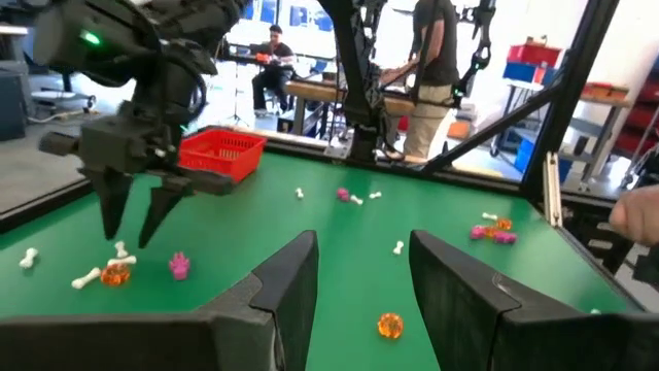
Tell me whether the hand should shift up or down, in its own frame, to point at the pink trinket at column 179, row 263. down
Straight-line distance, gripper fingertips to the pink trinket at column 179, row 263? 28.7 cm
